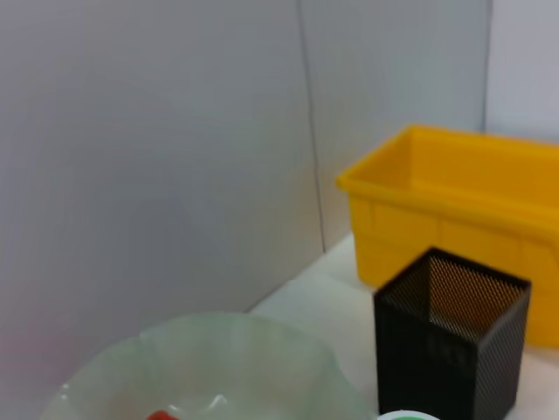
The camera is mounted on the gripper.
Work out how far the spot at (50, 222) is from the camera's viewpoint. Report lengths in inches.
13.5 in.
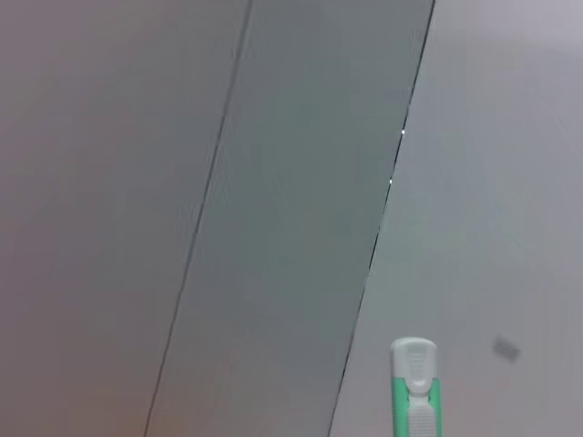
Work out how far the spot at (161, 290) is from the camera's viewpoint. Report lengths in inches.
16.6 in.
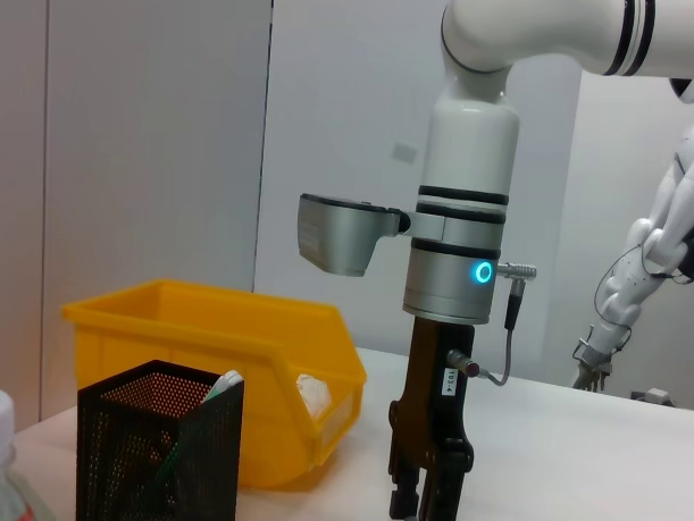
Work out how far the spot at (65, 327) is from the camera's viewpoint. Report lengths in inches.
24.7 in.
